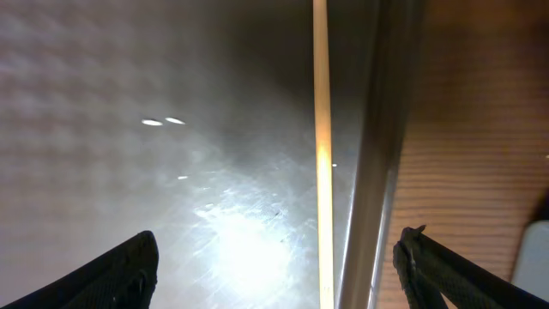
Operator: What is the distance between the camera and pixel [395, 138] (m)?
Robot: 0.136
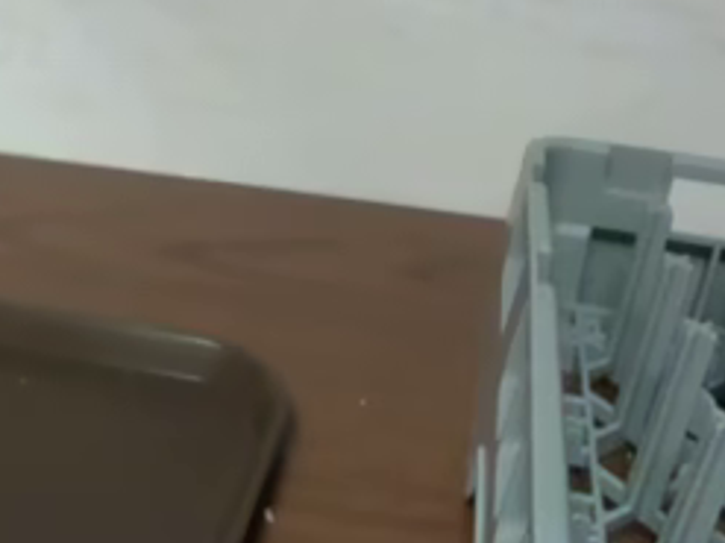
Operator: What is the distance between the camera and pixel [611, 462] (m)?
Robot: 0.396
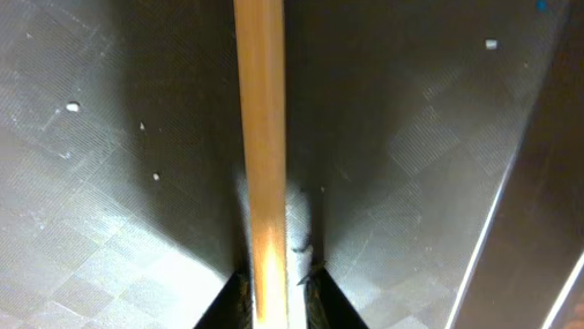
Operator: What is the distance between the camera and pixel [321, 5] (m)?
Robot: 0.064
